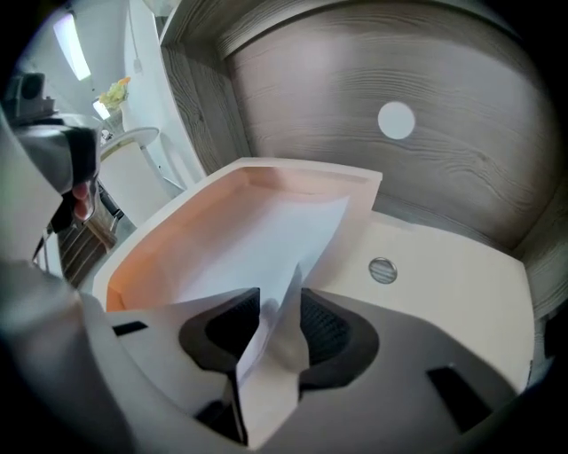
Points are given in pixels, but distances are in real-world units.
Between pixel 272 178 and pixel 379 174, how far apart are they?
0.455 ft

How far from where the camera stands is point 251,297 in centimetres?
9.3

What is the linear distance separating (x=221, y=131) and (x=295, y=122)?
0.540ft

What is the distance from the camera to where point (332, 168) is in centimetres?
15.0

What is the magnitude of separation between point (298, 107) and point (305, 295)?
10.45 inches

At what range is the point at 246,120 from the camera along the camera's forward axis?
0.854ft

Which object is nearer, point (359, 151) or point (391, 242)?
point (391, 242)

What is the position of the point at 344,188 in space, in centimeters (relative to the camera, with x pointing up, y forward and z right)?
(4.4, 15.6, 7.6)

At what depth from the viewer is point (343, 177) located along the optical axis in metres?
0.144

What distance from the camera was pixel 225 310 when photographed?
0.221 ft

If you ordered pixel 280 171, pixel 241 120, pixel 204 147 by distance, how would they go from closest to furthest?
pixel 280 171, pixel 204 147, pixel 241 120

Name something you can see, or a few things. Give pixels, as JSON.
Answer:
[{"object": "round white cap", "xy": [395, 120]}, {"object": "sheet", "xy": [267, 248]}]

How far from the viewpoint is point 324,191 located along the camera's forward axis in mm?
163

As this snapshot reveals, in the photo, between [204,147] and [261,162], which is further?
[204,147]

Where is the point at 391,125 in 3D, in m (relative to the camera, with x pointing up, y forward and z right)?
(0.131, 0.125, 0.144)

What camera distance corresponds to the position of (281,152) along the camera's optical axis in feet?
0.888

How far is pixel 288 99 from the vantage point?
0.594 feet

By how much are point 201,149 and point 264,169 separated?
0.564 feet
